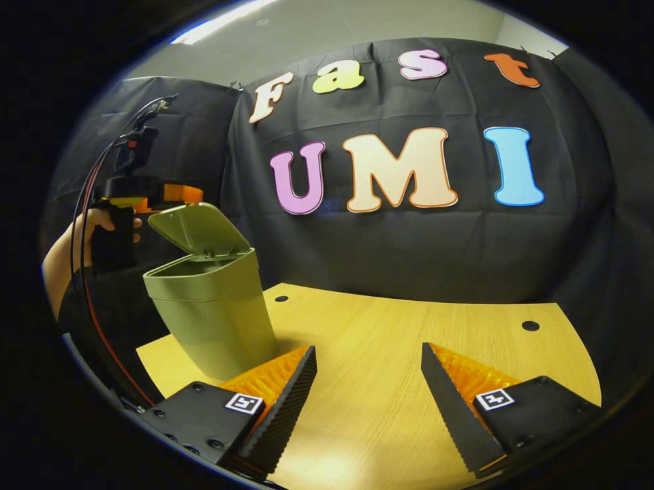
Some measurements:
The estimated depth of the wooden table at pixel (409, 339) from the camera is 47.2 centimetres.
The distance between the lens and the green bin at pixel (214, 320) is 29.7 centimetres.
Point (460, 284) appears at a camera distance of 59.4 centimetres.
In camera coordinates, point (293, 242) has a depth of 90.7 centimetres.
From the lens, point (481, 250) is about 54.2 centimetres away.
The distance separating the wooden table at pixel (409, 339) and the green bin at pixel (214, 320) is roughly 43.6 centimetres.
Point (521, 310) appears at a camera distance of 45.5 centimetres.
